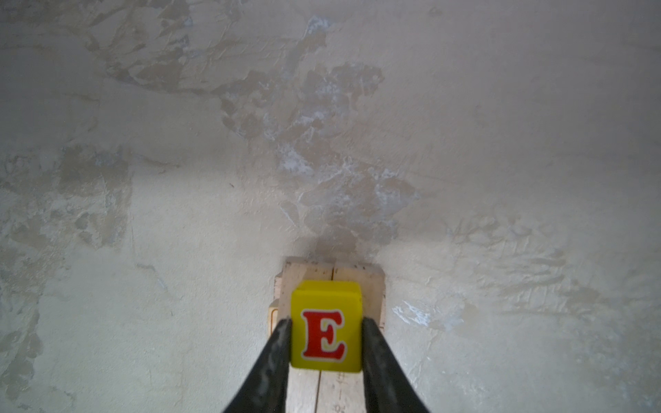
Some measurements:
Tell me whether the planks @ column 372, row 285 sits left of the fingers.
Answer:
nope
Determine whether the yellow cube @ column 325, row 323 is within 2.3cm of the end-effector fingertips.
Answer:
yep
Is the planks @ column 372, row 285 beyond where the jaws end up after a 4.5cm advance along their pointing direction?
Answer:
nope
